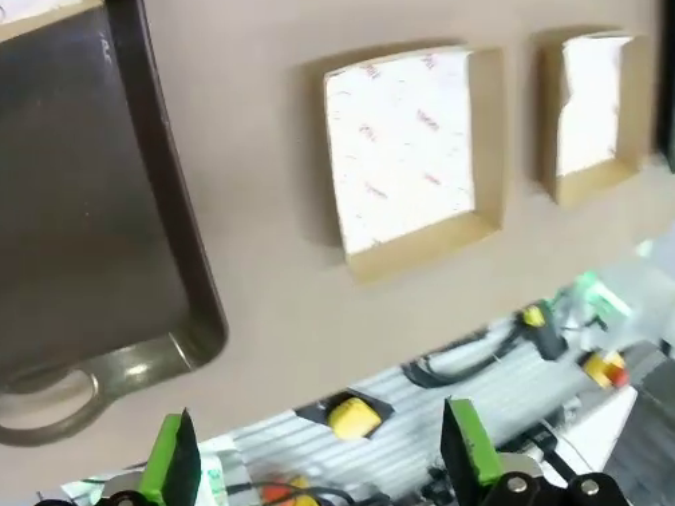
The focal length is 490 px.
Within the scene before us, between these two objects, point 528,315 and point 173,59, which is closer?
point 173,59

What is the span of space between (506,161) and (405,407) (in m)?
0.468

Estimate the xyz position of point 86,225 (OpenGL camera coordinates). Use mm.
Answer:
(-145, 17, -255)

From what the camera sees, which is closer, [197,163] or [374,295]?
[197,163]

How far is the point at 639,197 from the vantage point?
49.4 centimetres

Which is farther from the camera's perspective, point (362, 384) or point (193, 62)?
point (362, 384)

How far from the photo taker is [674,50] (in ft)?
1.294

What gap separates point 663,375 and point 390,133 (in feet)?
13.749

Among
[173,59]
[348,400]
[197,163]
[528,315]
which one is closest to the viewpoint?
[173,59]

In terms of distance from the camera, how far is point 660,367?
339.9cm

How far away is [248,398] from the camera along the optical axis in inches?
14.56

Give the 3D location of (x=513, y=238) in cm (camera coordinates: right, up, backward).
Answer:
(15.9, 1.3, -42.1)

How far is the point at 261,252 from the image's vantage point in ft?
1.044

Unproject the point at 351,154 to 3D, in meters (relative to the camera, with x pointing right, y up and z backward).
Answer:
(0.009, 0.064, -0.312)

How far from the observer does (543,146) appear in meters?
0.381

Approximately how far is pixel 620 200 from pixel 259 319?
1.344 ft

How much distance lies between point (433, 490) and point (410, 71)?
0.754m

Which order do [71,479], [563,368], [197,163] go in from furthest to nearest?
1. [563,368]
2. [71,479]
3. [197,163]

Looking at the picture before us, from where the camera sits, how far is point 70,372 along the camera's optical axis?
290 millimetres

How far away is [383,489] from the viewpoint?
30.74 inches

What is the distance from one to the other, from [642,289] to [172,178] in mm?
759

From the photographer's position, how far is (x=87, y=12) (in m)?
0.205

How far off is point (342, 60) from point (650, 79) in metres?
0.315
